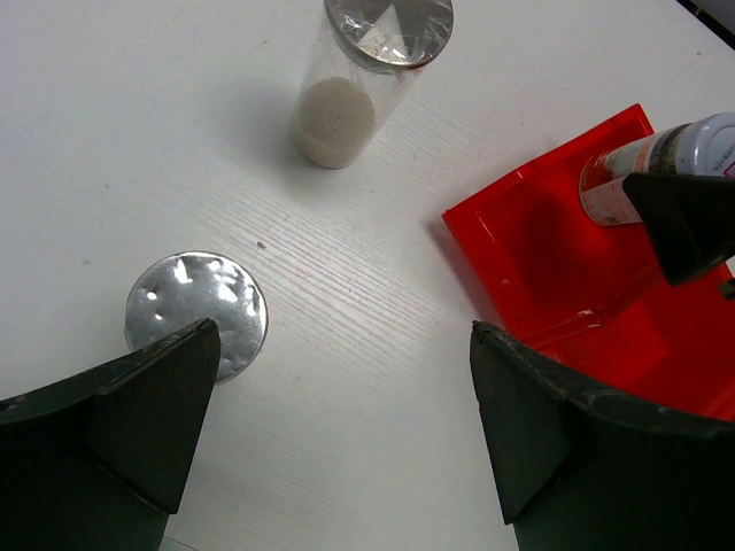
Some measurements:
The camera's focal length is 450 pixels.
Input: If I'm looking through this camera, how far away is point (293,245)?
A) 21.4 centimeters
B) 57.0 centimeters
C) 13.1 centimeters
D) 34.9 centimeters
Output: D
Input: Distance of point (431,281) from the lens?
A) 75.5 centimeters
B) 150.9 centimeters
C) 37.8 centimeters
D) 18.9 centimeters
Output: C
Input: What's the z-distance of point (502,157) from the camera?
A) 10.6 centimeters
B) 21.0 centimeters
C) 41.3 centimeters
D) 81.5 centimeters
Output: C
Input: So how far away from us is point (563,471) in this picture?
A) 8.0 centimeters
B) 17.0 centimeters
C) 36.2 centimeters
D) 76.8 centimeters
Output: A
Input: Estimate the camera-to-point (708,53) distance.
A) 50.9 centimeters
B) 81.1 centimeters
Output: A
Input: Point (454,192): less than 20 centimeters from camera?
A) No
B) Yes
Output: A
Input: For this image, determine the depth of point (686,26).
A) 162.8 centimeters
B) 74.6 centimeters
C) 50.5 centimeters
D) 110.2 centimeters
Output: C
